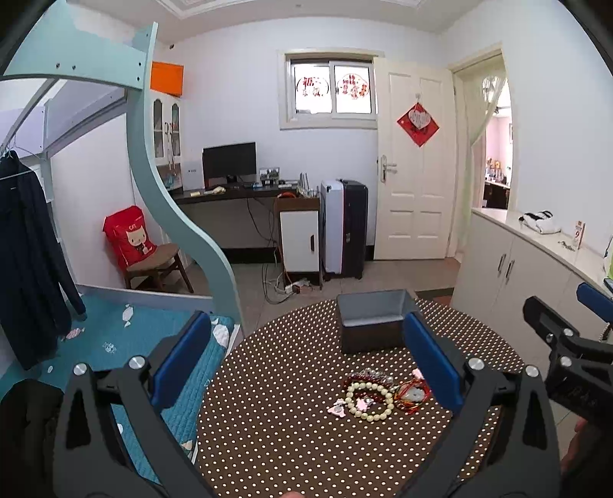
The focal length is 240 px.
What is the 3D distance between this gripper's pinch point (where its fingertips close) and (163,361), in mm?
82

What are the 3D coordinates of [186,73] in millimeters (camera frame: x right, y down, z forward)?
(-1264, -1821, 1715)

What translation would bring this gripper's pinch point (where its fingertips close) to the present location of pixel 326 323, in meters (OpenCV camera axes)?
(0.039, 0.122, 0.335)

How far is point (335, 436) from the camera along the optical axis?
0.236 metres

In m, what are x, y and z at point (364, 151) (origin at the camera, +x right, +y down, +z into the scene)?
(0.540, -0.904, 2.046)

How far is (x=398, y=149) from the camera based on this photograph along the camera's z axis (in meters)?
1.920

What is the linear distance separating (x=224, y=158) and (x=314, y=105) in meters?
1.022

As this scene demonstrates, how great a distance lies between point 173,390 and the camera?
6.8 centimetres

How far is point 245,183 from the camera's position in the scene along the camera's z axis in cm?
200.4

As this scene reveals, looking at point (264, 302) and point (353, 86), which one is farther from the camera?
point (353, 86)

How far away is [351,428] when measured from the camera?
9.70 inches

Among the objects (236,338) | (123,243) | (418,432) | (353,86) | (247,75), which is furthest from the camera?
(353,86)

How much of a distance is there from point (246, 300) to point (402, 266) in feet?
4.896

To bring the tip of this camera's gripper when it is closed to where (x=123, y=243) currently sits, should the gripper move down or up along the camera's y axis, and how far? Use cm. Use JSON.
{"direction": "up", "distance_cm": 6.6}

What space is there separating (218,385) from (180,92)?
98.24 inches

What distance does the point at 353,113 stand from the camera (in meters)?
2.000

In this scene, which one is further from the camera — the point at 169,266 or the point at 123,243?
the point at 169,266

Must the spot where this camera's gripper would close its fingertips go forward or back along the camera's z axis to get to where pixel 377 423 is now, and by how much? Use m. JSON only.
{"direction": "forward", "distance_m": 0.118}

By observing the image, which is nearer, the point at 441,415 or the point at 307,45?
the point at 441,415

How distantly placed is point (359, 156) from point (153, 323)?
2.068 meters

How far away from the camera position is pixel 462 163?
1.905 metres

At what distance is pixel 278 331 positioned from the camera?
1.466ft

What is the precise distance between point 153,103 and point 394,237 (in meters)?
2.606

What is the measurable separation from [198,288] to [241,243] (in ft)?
2.361

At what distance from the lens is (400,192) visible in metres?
2.064

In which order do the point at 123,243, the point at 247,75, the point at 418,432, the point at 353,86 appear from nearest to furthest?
1. the point at 418,432
2. the point at 123,243
3. the point at 247,75
4. the point at 353,86

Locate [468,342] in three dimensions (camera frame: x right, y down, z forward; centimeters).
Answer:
(32.2, 19.0, 36.0)
